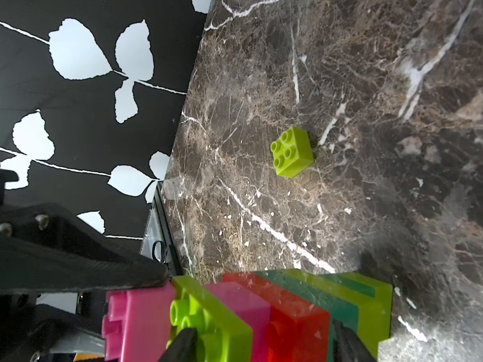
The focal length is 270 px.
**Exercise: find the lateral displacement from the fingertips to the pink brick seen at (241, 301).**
Roughly 1.0 cm left for the pink brick seen at (241, 301).

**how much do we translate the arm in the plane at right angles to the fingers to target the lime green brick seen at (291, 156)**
Approximately 2.3 cm right and 0.6 cm up.

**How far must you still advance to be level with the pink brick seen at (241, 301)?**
2.1 cm.

